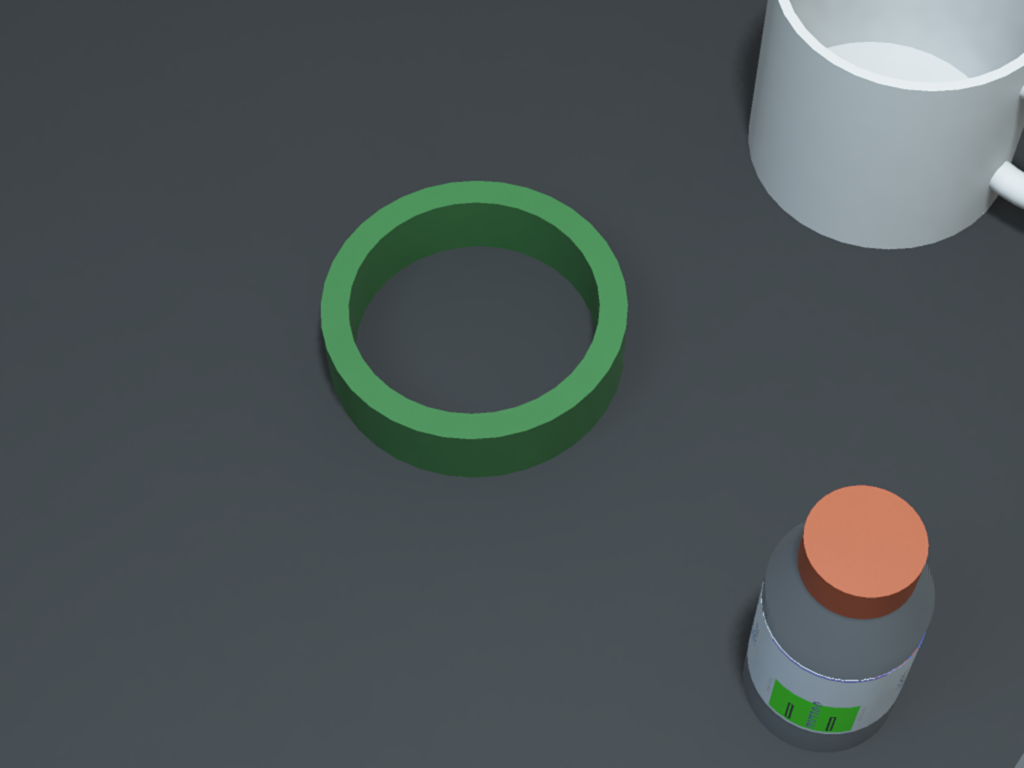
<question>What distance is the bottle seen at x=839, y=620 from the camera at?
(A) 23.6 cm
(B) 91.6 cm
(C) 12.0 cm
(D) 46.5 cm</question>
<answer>(D)</answer>
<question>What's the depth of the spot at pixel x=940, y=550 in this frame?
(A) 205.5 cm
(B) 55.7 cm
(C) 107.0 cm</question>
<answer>(B)</answer>
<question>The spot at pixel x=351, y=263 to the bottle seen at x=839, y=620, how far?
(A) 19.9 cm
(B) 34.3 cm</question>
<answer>(A)</answer>
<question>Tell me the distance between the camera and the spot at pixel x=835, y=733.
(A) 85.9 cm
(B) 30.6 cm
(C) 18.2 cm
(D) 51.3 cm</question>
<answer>(D)</answer>
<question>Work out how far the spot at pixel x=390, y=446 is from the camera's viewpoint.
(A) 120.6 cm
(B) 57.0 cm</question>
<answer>(B)</answer>
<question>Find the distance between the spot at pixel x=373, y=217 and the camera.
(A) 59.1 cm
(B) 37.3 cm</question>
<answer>(A)</answer>
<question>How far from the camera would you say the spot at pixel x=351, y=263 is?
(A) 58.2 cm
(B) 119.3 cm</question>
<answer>(A)</answer>
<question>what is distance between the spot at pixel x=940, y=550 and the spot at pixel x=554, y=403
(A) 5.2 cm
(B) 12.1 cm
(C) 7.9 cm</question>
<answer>(B)</answer>
